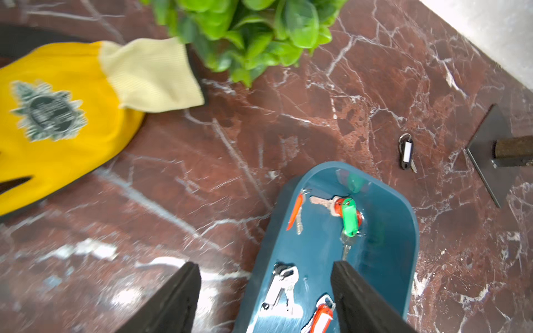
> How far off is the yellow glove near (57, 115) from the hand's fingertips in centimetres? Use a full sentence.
From the end effector fingertips to the yellow glove near (57, 115) it is 19.9 centimetres.
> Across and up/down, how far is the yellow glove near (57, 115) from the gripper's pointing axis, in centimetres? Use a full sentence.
To line the gripper up with the yellow glove near (57, 115) in its own frame, it should move 16.9 centimetres left and 5.4 centimetres up.
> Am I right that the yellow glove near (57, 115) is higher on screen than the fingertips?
Yes.
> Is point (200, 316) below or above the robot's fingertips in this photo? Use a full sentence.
In the photo, point (200, 316) is below the robot's fingertips.
